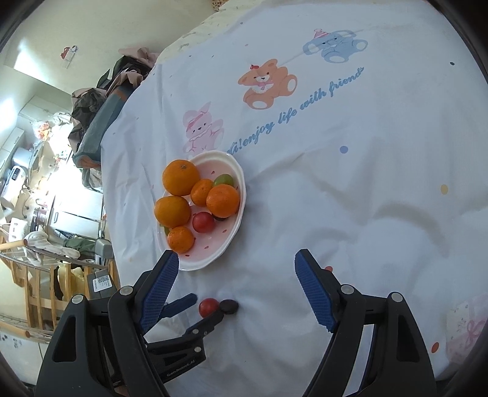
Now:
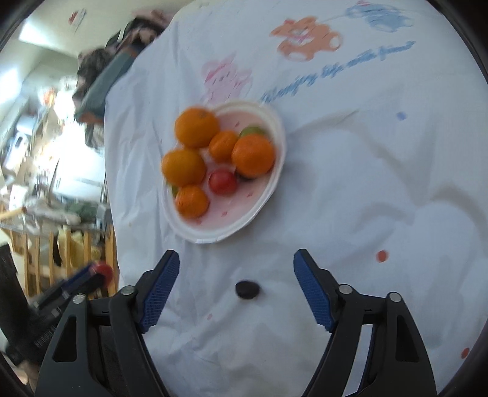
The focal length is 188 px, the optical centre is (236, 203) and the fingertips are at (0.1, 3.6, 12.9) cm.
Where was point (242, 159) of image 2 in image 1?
[213, 206]
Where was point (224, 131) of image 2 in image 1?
[202, 179]
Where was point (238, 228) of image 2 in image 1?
[216, 257]
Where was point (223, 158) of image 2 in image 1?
[202, 203]
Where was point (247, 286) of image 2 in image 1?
[229, 303]
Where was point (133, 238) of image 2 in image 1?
[134, 272]
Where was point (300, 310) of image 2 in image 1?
[271, 320]
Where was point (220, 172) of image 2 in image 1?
[200, 214]
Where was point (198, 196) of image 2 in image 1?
[185, 234]
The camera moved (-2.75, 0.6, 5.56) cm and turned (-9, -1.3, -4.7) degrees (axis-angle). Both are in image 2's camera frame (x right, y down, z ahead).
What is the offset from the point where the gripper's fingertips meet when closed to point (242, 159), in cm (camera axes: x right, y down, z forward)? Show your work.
Same point in image 1: (213, 206)
Lens distortion: small
Without the rotation = (213, 206) rotated by (9, 1.3, 4.7) degrees = (218, 175)
Shift in x = 218 - 242 = -24 px
Pixels from centre = 218 - 236 = -18 px
Depth = (focal length · move right - pixels from centre · move ahead) / shift = (188 · (-2.75) - (-18) · 5.56) / (-24) = (-517 - (-100.08)) / (-24) = -416.92 / (-24) = 17.4 cm
Right of the camera = (x - centre x) · depth / focal length = (242 - 236) · 17.4 / 188 = 0.6 cm
Down from the camera = (y - centre y) · depth / focal length = (159 - 203) · 17.4 / 188 = -4.1 cm
Offset = (right, down, depth) - fingertips = (0.6, -4.1, 17.4) - (0.1, 3.6, 12.9) = (0.5, -7.7, 4.5) cm
Between the fingers? no
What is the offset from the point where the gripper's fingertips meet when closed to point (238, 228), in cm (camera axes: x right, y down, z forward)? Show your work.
Same point in image 1: (216, 257)
Lens distortion: too large to triangulate
Estimated depth ≈ 18.0 cm
Right of the camera = (x - centre x) · depth / focal length = (238 - 236) · 18.0 / 188 = 0.2 cm
Down from the camera = (y - centre y) · depth / focal length = (228 - 203) · 18.0 / 188 = 2.4 cm
Offset = (right, down, depth) - fingertips = (0.2, 2.4, 18.0) - (0.1, 3.6, 12.9) = (0.1, -1.2, 5.1) cm
Between the fingers? no
